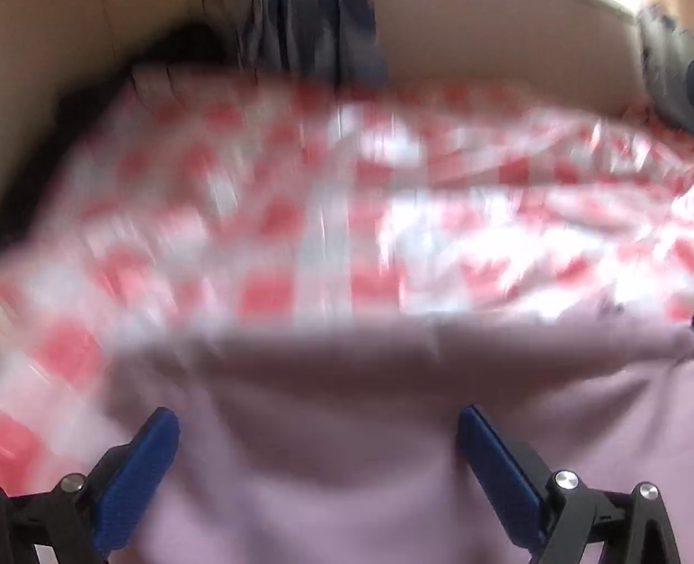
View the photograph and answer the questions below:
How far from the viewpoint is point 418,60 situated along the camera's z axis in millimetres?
707

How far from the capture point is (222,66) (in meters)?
0.620

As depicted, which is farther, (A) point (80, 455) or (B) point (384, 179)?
(B) point (384, 179)

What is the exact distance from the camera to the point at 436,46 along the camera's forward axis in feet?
2.239

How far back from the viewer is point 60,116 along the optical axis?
0.378m

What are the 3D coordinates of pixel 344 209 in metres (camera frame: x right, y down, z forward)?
(-0.002, -0.093, 0.432)

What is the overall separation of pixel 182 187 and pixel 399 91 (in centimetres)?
55.8

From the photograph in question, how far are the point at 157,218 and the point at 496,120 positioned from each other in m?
0.631

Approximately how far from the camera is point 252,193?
0.440 m

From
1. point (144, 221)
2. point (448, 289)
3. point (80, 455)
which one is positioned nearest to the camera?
point (80, 455)

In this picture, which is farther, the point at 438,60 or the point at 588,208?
the point at 438,60

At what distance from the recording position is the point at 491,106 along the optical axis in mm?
629

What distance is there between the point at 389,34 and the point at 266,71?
1.010 feet

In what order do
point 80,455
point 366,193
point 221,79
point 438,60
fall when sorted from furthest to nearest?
point 438,60, point 221,79, point 366,193, point 80,455

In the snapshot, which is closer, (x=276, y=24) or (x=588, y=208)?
(x=588, y=208)

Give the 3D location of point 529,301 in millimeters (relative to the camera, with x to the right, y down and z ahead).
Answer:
(173, 14, 291)

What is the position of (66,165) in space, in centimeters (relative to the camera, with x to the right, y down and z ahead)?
(-40.4, -18.7, 35.9)

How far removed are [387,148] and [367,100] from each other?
25.8 cm

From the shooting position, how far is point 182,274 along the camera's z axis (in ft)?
1.152

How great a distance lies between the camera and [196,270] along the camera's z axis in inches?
14.10

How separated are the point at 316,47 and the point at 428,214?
51.0 cm

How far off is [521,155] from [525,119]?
0.613 ft

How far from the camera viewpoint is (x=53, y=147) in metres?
0.351
